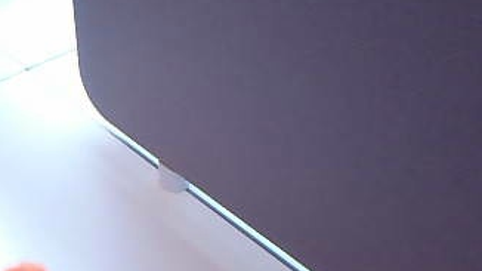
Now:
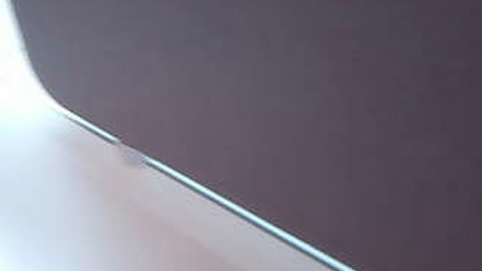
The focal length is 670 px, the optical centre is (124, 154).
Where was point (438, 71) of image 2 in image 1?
out of view
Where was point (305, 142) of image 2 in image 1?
[371, 197]
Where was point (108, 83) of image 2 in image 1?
[164, 105]
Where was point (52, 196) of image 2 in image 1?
[88, 210]
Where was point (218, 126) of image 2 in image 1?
[277, 166]
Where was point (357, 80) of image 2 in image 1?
[444, 144]
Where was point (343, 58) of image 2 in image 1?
[434, 119]
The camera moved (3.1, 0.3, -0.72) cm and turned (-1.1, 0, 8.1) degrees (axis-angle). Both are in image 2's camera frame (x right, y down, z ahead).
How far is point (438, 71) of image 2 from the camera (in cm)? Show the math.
Match in image 1: out of view, so can't triangulate
Estimated depth ≈ 25.4 cm
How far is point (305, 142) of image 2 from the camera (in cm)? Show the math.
Match in image 1: (371, 197)
Lens distortion: small
With the camera's turn undone = (371, 197) rotated by (1.1, 0, -8.1) degrees = (374, 149)
Disparity in x = 374 − 305 = 69 px
Pixels from centre = 374 − 124 = 250 px
Depth = (focal length × move right − pixels from centre × move ahead) ÷ disparity = (670 × 3.1 − 250 × (-0.72)) ÷ 69 = (2077 − (-180)) ÷ 69 = 2257 ÷ 69 = 32.7 cm
